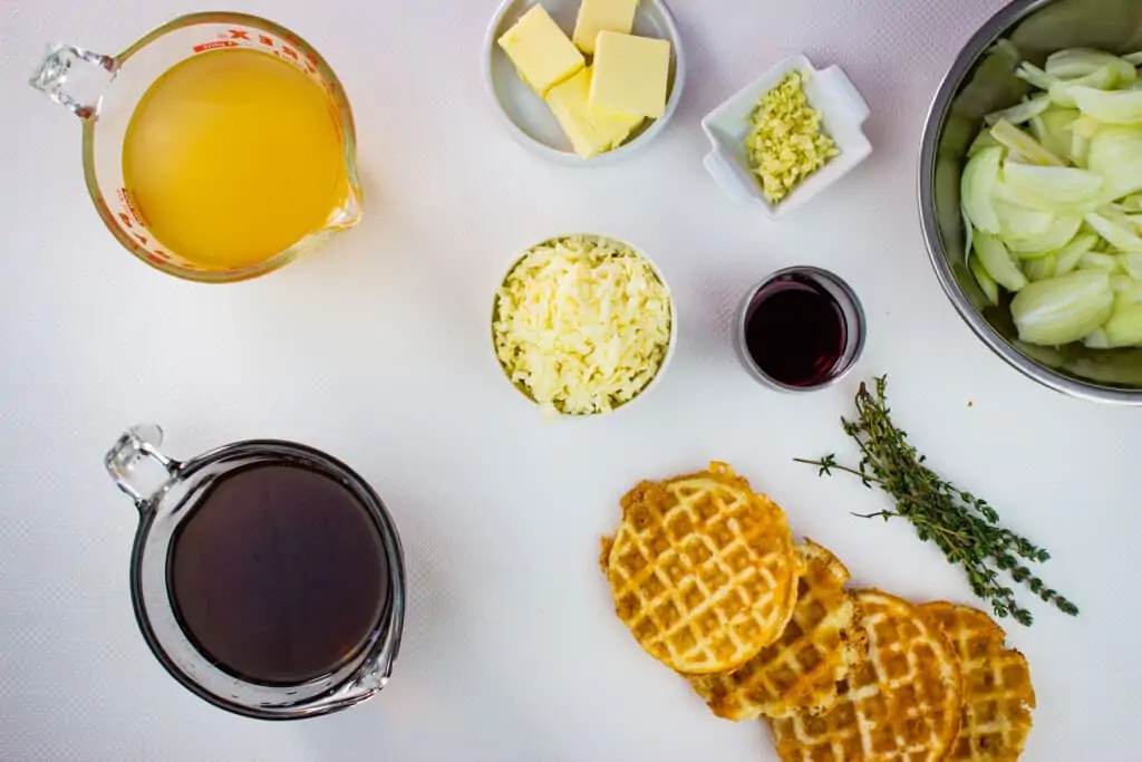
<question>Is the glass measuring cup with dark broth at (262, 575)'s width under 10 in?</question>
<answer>yep</answer>
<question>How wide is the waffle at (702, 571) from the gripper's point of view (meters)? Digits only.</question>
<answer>0.098</answer>
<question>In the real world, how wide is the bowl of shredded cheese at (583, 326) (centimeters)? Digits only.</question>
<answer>8.8</answer>
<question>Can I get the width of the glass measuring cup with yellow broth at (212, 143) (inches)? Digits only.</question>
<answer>4.9</answer>
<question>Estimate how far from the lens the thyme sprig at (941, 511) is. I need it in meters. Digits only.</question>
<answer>0.692</answer>
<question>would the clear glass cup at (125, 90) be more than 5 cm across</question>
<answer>yep</answer>
